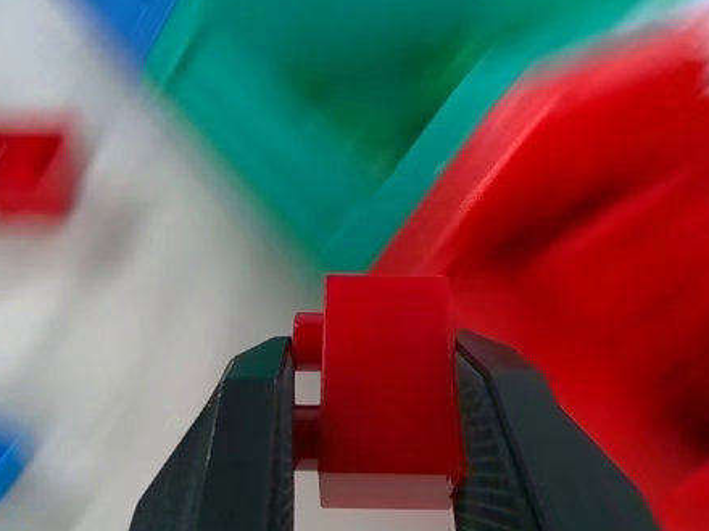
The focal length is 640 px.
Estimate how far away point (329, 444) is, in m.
0.085
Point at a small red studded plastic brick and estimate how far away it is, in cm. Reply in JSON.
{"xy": [384, 390], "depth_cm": 8.8}
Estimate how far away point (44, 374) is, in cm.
18.7
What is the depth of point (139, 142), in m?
0.255
